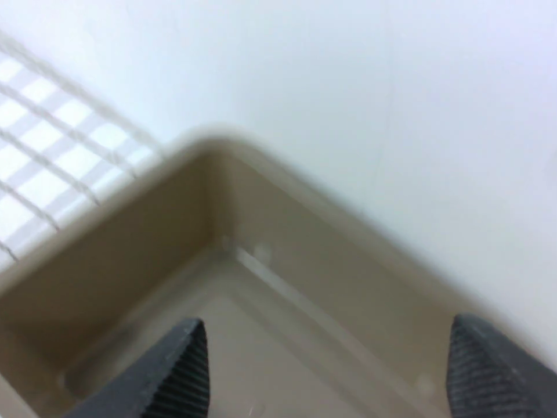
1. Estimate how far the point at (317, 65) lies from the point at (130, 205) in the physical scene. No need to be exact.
154 mm
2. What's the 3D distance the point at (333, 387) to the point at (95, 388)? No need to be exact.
163 mm
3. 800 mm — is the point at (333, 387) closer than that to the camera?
yes
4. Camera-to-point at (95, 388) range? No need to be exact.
365 mm
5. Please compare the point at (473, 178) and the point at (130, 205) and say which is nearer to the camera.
the point at (473, 178)
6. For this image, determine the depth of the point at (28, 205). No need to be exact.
454 mm
